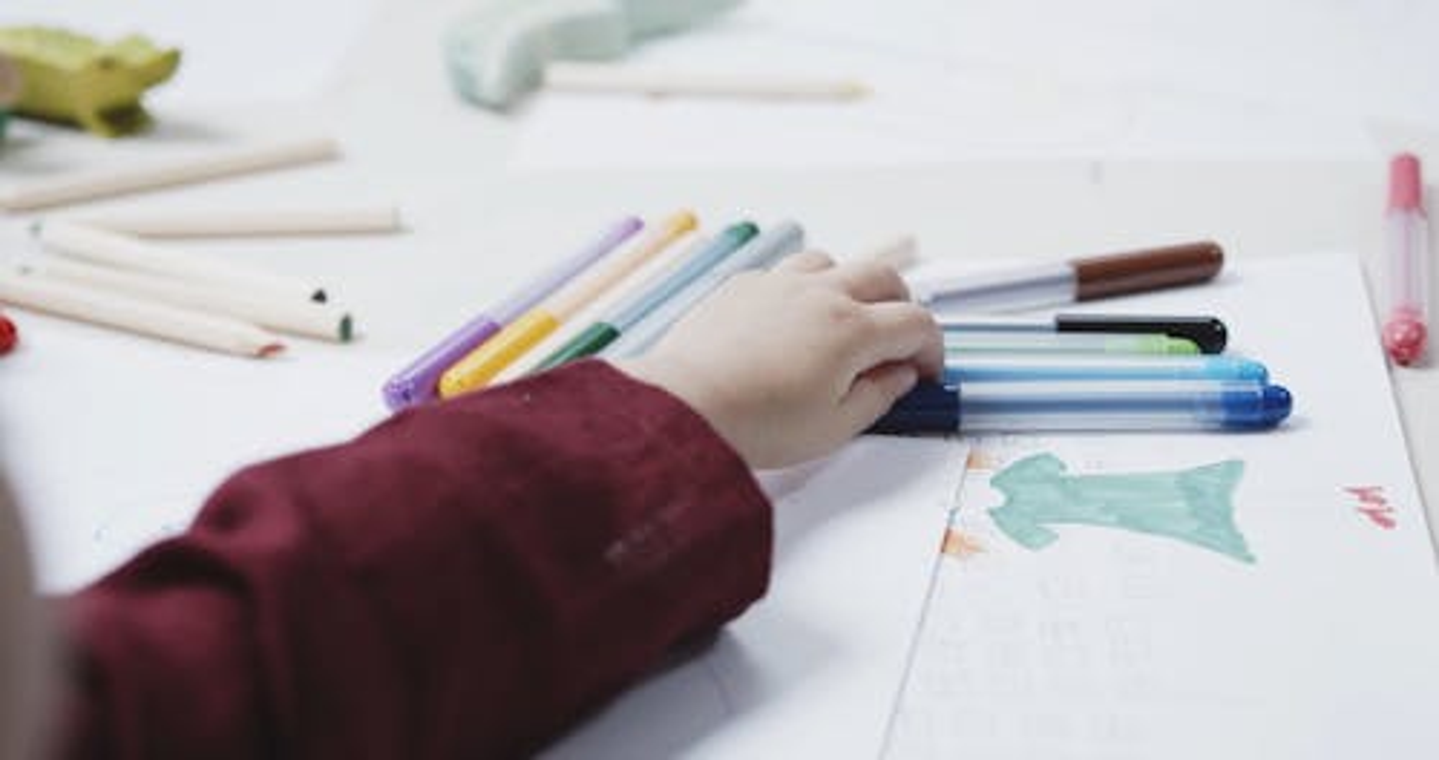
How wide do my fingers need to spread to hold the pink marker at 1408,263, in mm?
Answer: Approximately 12 mm.
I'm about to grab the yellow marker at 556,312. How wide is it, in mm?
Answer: roughly 9 mm
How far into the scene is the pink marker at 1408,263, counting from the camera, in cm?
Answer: Maybe 93.3 cm.
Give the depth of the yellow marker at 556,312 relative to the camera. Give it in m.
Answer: 0.920 m or so.
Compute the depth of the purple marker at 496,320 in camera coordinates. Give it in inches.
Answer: 36.1 in.
